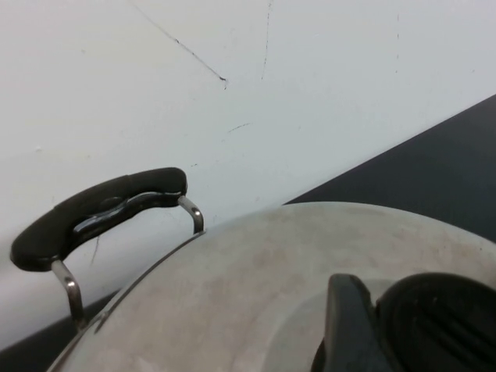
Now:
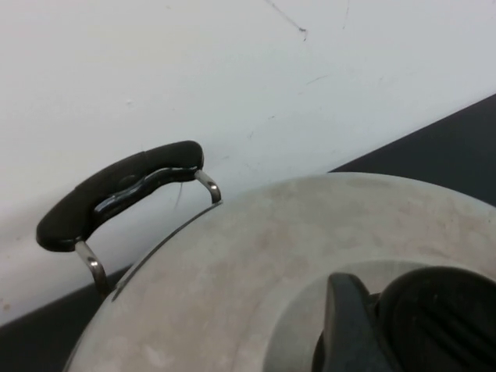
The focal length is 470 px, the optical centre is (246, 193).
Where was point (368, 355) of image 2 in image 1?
on the gripper
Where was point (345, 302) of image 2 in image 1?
on the gripper
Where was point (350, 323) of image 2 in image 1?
on the gripper
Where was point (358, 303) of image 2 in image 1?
on the gripper
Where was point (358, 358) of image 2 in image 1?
on the gripper
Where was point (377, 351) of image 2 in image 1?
on the gripper
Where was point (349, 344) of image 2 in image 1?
on the gripper
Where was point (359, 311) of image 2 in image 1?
on the gripper
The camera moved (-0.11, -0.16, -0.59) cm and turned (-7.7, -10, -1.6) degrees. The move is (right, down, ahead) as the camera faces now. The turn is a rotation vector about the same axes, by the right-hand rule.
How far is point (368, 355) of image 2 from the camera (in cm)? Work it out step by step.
Same point in image 1: it moves with the camera, so can't triangulate
Depth by eye ≈ 7.7 cm
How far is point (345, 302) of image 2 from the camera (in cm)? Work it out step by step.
Same point in image 1: it moves with the camera, so can't triangulate
Depth by eye ≈ 9.5 cm
